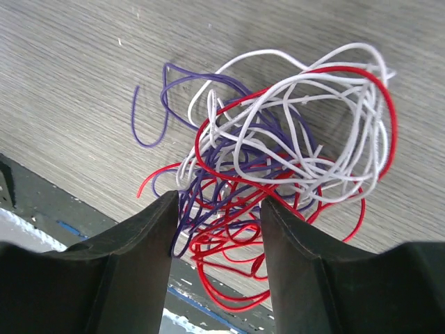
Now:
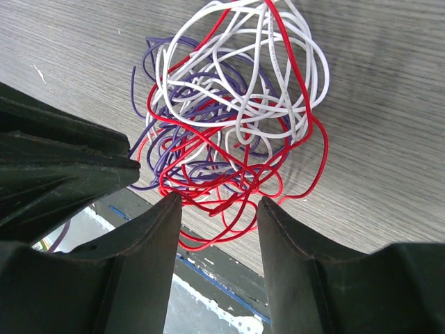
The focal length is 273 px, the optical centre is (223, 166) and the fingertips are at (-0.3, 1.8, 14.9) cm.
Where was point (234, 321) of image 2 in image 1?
[205, 333]
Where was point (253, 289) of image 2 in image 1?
[233, 306]
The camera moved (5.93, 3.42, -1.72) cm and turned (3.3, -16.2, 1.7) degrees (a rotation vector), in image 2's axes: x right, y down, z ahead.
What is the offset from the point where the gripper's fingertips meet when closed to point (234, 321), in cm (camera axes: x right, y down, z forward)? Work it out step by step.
Same point in image 1: (205, 333)
Lens distortion: small
Without the rotation = (205, 333) rotated by (-3.3, 16.2, -1.7) degrees = (290, 359)
Disparity in x = 290 - 234 = 56 px
Pixels from centre = 290 - 223 = 67 px
Depth = (focal length * move right - pixels from centre * move ahead) / disparity = (273 * 5.93 - 67 * (-1.72)) / 56 = (1618.89 - (-115.24)) / 56 = 1734.13 / 56 = 31.0 cm
Right of the camera = (x - centre x) * depth / focal length = (234 - 223) * 31.0 / 273 = 1.2 cm
Down from the camera = (y - centre y) * depth / focal length = (321 - 166) * 31.0 / 273 = 17.6 cm
Offset = (right, down, depth) - fingertips = (1.2, 17.6, 31.0) - (-0.3, 1.8, 14.9) = (1.5, 15.8, 16.1) cm
Between the fingers? no
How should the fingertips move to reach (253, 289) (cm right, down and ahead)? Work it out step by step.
Same point in image 1: (233, 306)
Lens distortion: small
Without the rotation = (233, 306) rotated by (-3.3, 16.2, -1.7) degrees = (320, 334)
Disparity in x = 320 - 253 = 67 px
Pixels from centre = 320 - 223 = 97 px
Depth = (focal length * move right - pixels from centre * move ahead) / disparity = (273 * 5.93 - 97 * (-1.72)) / 67 = (1618.89 - (-166.84)) / 67 = 1785.73 / 67 = 26.7 cm
Right of the camera = (x - centre x) * depth / focal length = (253 - 223) * 26.7 / 273 = 2.9 cm
Down from the camera = (y - centre y) * depth / focal length = (289 - 166) * 26.7 / 273 = 12.0 cm
Offset = (right, down, depth) - fingertips = (2.9, 12.0, 26.7) - (-0.3, 1.8, 14.9) = (3.2, 10.2, 11.8) cm
Between the fingers? no
